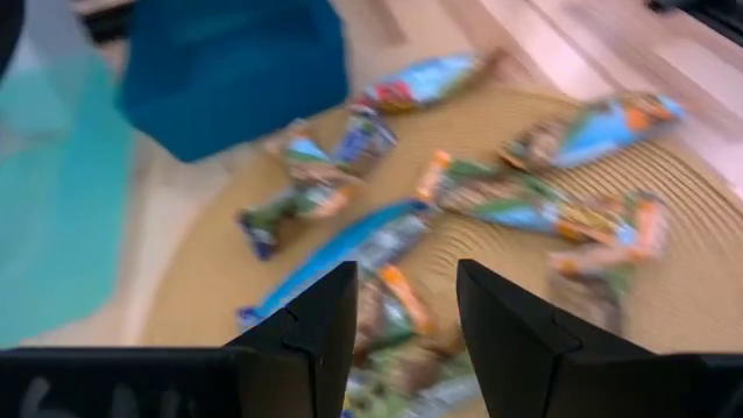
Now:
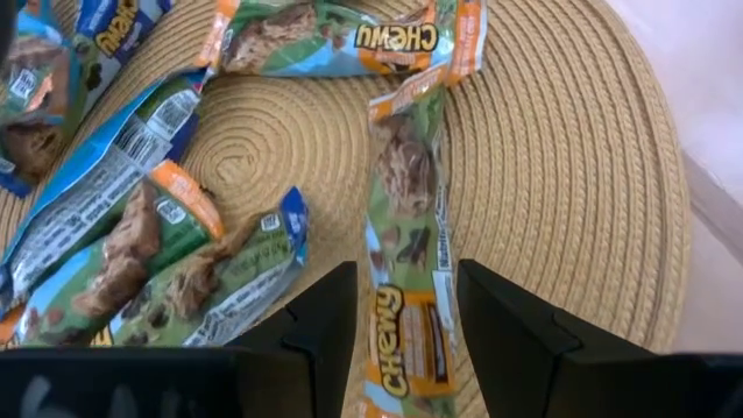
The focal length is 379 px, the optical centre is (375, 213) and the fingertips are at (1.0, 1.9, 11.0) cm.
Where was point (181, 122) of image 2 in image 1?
[404, 238]
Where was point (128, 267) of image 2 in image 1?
[359, 340]
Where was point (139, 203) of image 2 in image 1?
[371, 293]
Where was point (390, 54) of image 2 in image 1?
[582, 227]
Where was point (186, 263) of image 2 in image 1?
[406, 350]
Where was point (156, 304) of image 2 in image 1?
[379, 378]
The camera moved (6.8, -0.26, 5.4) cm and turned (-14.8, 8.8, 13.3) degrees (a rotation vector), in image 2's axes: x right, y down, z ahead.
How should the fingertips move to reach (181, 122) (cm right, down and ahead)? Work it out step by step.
Match in image 1: (404, 238)
Lens distortion: small
With the camera's turn undone = (404, 238) rotated by (14.8, -8.8, -13.3) degrees = (339, 139)
Shift in x = 339 - 181 = 158 px
Pixels from centre = 339 - 375 = -36 px
Depth = (focal length * move right - pixels from centre * move ahead) / shift = (379 * 6.8 - (-36) * 5.4) / 158 = (2577.2 - (-194.4)) / 158 = 2771.6 / 158 = 17.5 cm
Right of the camera = (x - centre x) * depth / focal length = (181 - 375) * 17.5 / 379 = -9.0 cm
Down from the camera = (y - centre y) * depth / focal length = (122 - 213) * 17.5 / 379 = -4.2 cm
Offset = (right, down, depth) - fingertips = (-9.0, -4.2, 17.5) - (1.0, 1.9, 11.0) = (-10.0, -6.1, 6.5) cm
Between the fingers? no
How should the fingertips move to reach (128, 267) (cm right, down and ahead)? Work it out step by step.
Match in image 1: (359, 340)
Lens distortion: small
With the camera's turn undone = (359, 340) rotated by (14.8, -8.8, -13.3) degrees = (320, 246)
Shift in x = 320 - 128 = 192 px
Pixels from centre = 320 - 375 = -55 px
Depth = (focal length * move right - pixels from centre * move ahead) / shift = (379 * 6.8 - (-55) * 5.4) / 192 = (2577.2 - (-297)) / 192 = 2874.2 / 192 = 15.0 cm
Right of the camera = (x - centre x) * depth / focal length = (128 - 375) * 15.0 / 379 = -9.8 cm
Down from the camera = (y - centre y) * depth / focal length = (267 - 213) * 15.0 / 379 = 2.1 cm
Offset = (right, down, depth) - fingertips = (-9.8, 2.1, 15.0) - (1.0, 1.9, 11.0) = (-10.8, 0.2, 4.0) cm
Between the fingers? no
